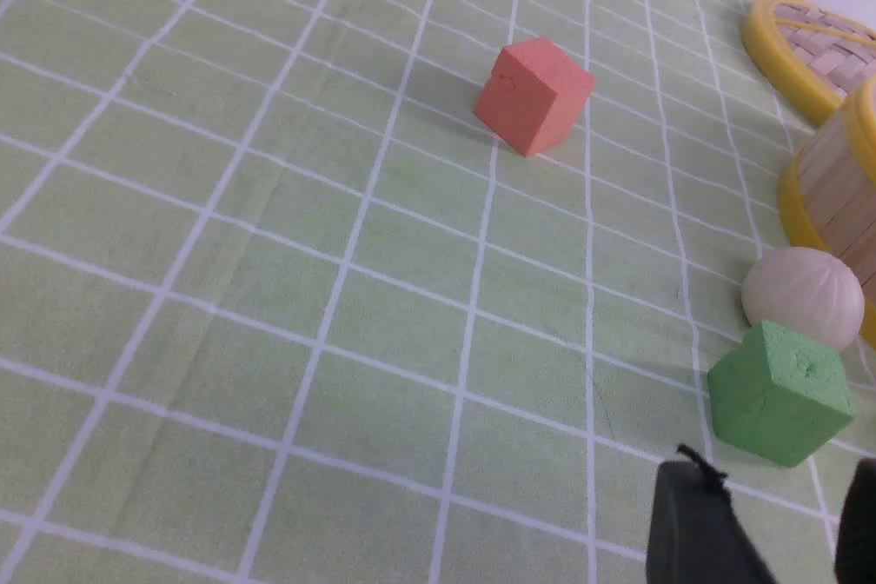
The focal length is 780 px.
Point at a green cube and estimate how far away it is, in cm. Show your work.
Pixel: (780, 398)
Opposite edges: (715, 366), (847, 425)
Apparent span = √((847 - 715)² + (425 - 366)²) = 145 px
Real span ≈ 5.0 cm
Depth = focal length · real span / apparent span = 780 · 5.0 / 145 = 26.9 cm
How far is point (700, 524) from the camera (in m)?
0.10
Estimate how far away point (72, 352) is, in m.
0.20
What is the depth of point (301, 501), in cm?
20.3
